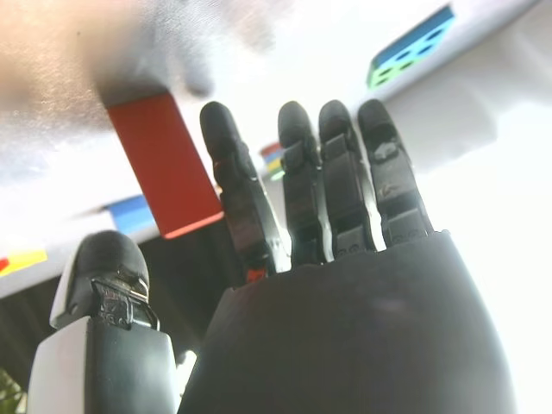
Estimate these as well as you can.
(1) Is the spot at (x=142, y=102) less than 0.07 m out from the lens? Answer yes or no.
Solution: no
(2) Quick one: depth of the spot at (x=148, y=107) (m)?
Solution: 0.120 m
